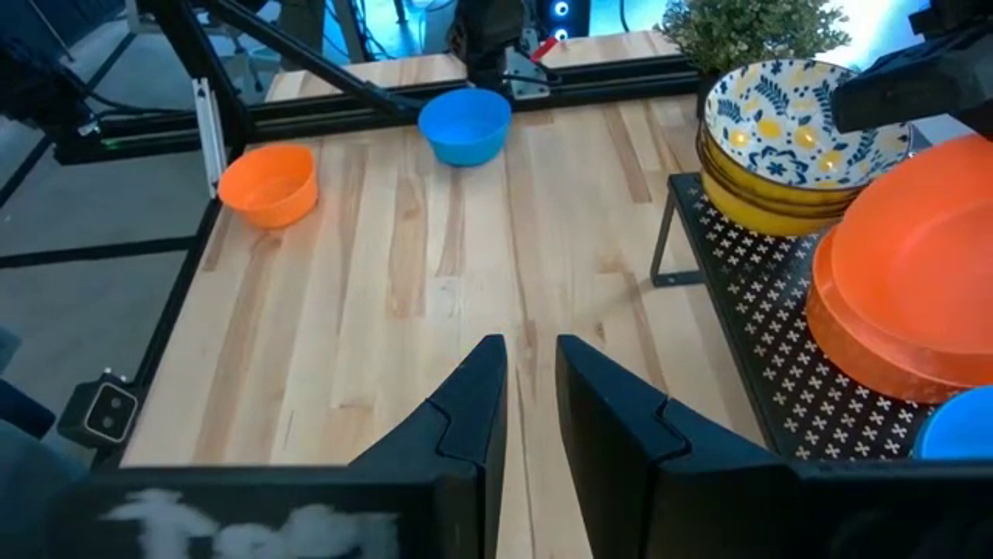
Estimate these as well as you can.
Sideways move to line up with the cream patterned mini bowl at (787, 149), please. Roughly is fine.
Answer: right: 20 centimeters
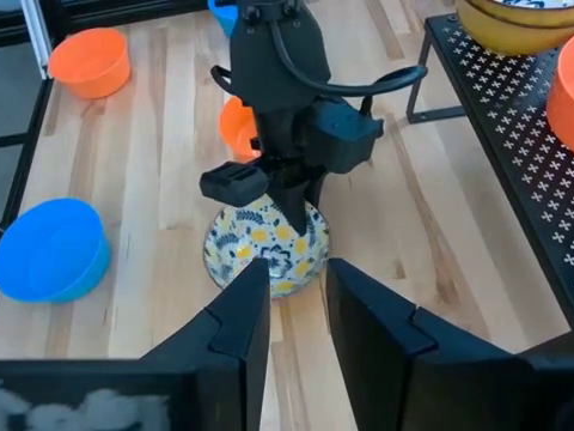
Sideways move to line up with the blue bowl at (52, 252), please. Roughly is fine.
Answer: left: 26 centimeters
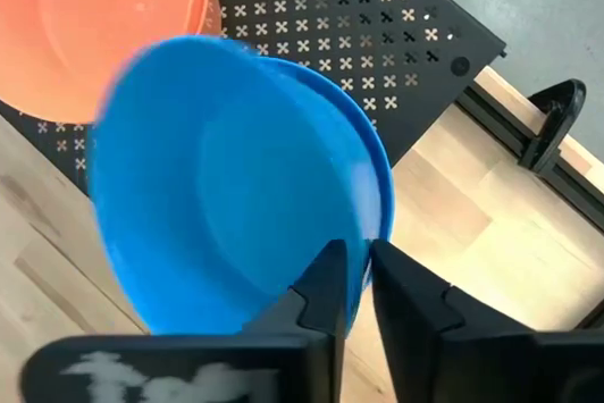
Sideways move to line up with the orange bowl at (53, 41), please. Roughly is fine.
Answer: left: 15 centimeters
